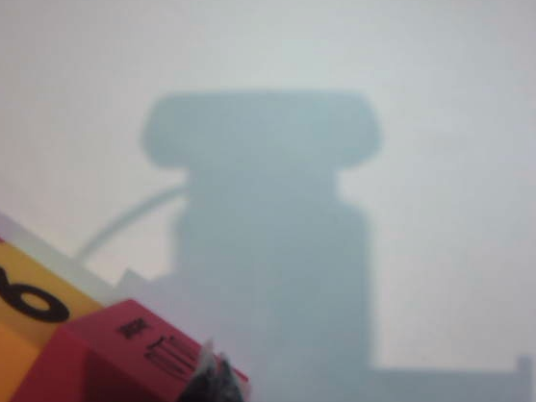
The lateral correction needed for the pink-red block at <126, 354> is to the left.
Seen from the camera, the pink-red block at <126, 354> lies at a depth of 11.2 centimetres.
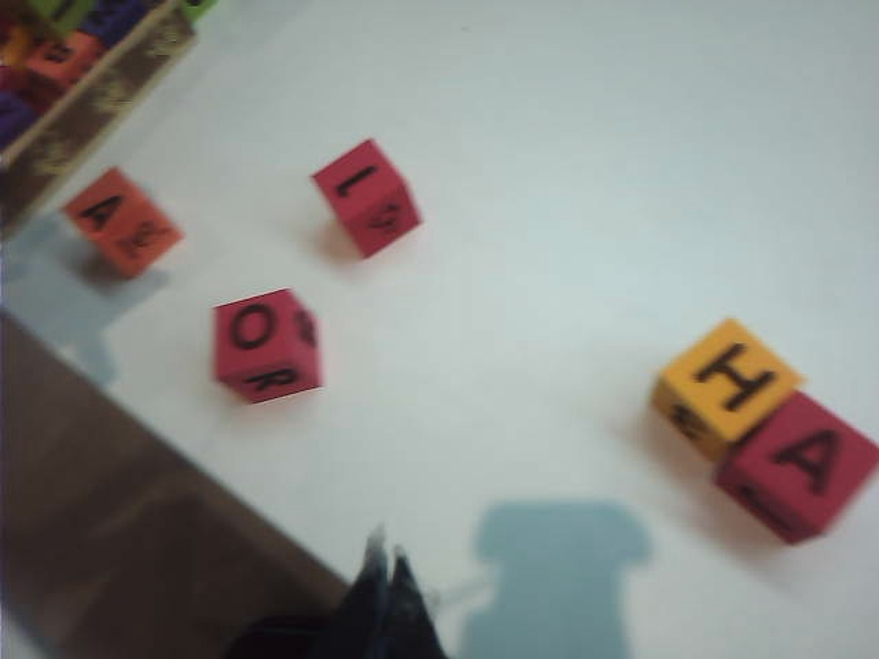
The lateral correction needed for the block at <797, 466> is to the right.
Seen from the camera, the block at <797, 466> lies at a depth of 29.7 centimetres.
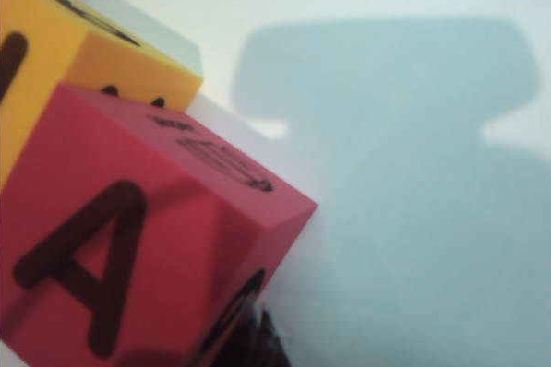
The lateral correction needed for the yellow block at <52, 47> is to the left.
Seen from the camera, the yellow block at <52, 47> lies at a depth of 8.2 centimetres.
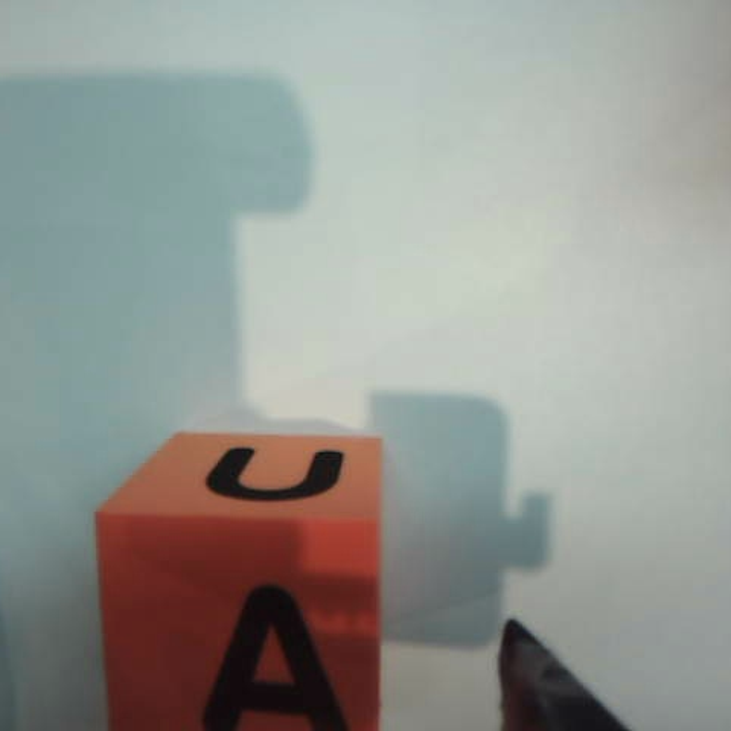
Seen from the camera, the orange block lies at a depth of 12.4 centimetres.
